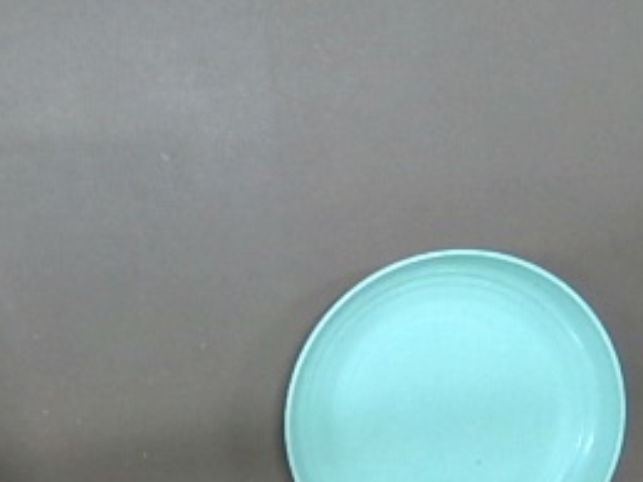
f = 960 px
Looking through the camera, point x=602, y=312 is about 59.8 cm away.
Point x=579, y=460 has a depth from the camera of 58.4 cm.
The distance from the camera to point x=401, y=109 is 57.9 cm.
